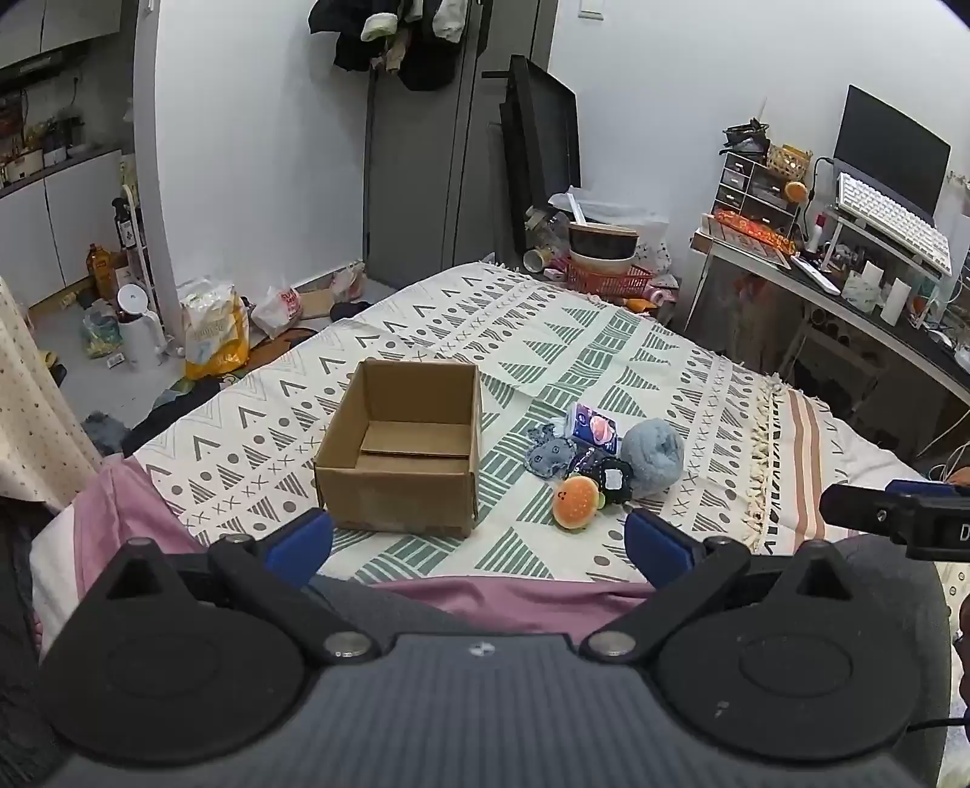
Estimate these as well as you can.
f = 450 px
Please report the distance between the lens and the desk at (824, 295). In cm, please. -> Around 65.5 centimeters.
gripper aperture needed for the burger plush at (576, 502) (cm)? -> Around 6.1 centimeters, I'd say.
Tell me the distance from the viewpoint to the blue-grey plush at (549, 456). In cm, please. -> Close to 53.2 centimeters.
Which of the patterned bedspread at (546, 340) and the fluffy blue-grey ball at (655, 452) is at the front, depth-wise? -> The nearer one is the fluffy blue-grey ball.
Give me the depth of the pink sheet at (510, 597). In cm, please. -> The camera is 38.9 centimeters from the pink sheet at (510, 597).
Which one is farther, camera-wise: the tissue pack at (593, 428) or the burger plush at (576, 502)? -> I think the tissue pack.
